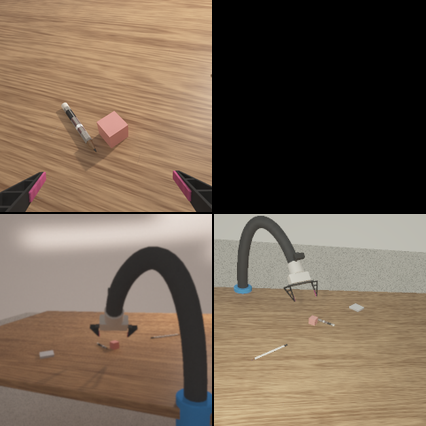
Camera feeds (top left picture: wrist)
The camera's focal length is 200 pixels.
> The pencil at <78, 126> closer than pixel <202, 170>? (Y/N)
N
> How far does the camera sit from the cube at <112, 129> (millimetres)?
247
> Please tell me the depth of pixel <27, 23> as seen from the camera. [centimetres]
50.5
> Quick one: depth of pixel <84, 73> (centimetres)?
36.2
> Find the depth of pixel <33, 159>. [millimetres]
262
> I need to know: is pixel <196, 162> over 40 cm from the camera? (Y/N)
N
